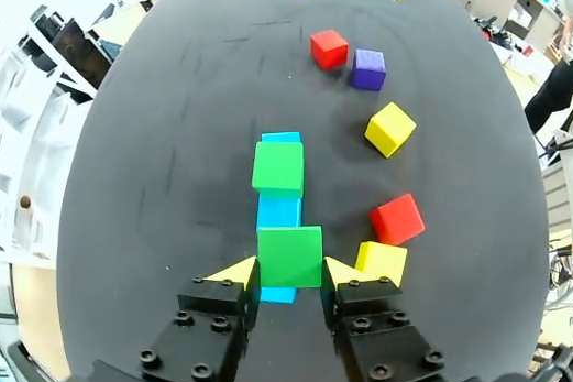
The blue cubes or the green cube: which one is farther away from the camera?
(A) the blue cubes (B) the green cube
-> A
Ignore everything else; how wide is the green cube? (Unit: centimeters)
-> 3 centimeters
